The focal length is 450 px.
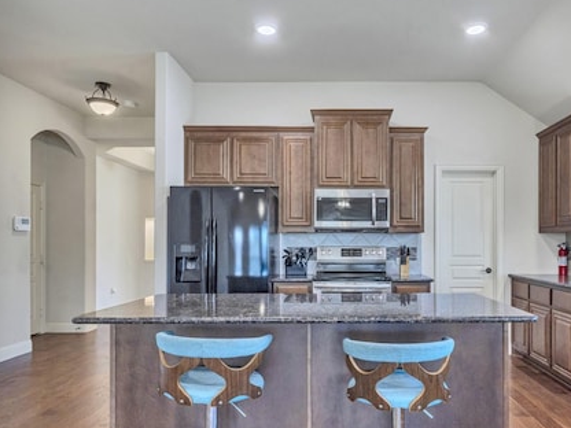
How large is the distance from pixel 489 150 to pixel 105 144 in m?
5.15

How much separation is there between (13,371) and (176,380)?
136 inches

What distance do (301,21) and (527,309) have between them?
3.41 m

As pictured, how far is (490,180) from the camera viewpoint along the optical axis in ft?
15.9

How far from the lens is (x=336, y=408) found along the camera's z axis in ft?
7.69

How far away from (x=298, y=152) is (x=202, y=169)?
1001 mm

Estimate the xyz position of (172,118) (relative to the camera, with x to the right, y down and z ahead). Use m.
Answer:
(-1.07, -0.92, 4.56)

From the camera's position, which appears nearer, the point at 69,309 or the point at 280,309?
the point at 280,309

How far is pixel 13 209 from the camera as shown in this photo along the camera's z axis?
17.3 feet

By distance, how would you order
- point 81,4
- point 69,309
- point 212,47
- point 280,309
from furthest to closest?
point 69,309, point 212,47, point 81,4, point 280,309

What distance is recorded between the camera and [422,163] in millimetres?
4583

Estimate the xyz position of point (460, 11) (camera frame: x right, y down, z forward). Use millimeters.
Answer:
(1353, -1561, 3377)

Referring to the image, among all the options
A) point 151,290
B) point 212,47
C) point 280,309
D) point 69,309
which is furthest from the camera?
point 151,290

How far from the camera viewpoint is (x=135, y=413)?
2.48m

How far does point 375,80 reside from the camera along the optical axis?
16.2ft

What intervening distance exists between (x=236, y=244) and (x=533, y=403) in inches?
110

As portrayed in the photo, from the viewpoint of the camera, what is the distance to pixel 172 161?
14.8ft

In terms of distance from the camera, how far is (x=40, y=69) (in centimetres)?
490

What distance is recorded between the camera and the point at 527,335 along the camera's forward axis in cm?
416

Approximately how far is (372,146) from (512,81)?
5.23 ft

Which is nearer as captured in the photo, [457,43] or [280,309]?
[280,309]

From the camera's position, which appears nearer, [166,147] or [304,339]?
[304,339]

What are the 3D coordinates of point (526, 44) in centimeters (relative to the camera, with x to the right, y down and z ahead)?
(213, -150, 379)
